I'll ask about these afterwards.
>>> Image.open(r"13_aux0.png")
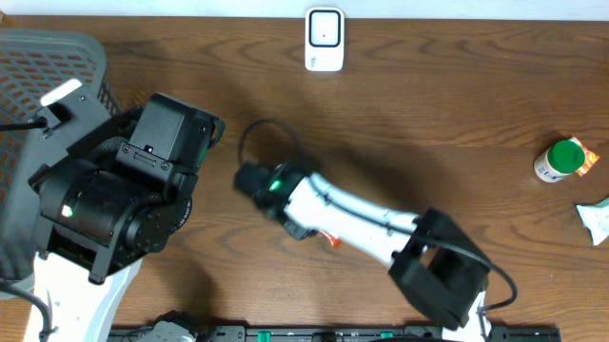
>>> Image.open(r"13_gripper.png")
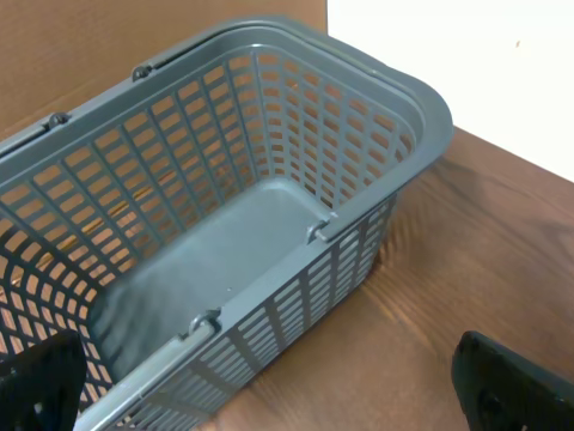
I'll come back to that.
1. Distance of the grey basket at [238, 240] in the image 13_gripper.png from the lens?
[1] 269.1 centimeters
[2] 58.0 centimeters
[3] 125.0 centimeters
[2]
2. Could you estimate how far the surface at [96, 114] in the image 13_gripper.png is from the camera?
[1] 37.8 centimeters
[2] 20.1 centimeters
[1]
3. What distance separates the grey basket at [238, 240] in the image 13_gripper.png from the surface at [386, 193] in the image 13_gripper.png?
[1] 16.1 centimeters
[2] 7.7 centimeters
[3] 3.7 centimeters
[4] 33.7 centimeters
[4]
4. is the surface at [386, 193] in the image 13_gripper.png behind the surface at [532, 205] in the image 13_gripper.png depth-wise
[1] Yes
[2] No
[2]
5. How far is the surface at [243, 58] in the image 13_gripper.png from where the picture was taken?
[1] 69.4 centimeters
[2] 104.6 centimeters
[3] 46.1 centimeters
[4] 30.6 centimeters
[3]
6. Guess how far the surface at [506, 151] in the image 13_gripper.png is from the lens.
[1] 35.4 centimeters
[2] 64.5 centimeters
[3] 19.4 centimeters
[2]
